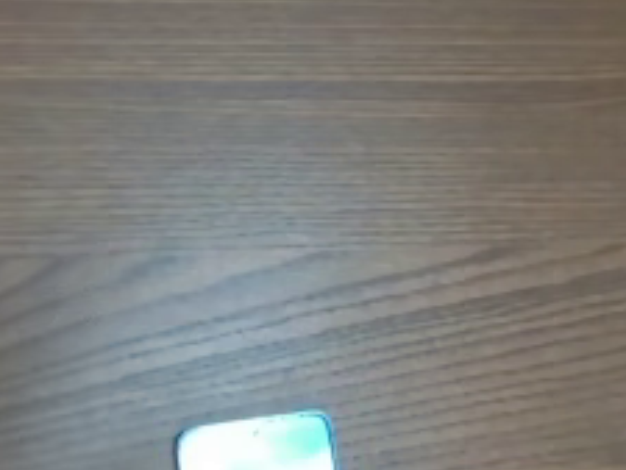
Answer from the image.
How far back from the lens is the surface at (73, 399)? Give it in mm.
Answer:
415 mm.
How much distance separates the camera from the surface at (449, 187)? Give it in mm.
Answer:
494 mm.
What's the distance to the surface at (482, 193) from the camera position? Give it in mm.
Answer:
499 mm.
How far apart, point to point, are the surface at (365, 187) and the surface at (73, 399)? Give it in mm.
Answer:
184 mm.
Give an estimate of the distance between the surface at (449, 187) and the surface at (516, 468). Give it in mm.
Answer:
153 mm.
